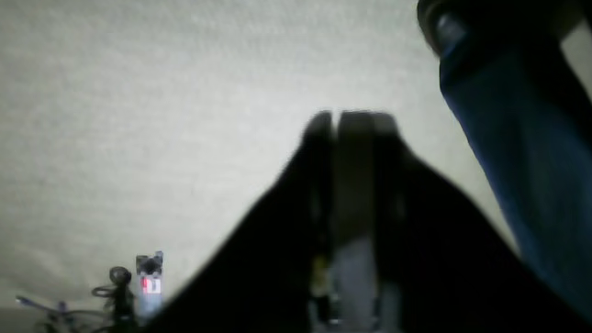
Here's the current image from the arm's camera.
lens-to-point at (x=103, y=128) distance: 107.6 centimeters
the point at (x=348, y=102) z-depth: 105.5 centimeters
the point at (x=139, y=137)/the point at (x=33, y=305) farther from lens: the point at (x=33, y=305)
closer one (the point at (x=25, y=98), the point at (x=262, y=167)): the point at (x=25, y=98)
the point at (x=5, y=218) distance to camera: 126.4 centimeters
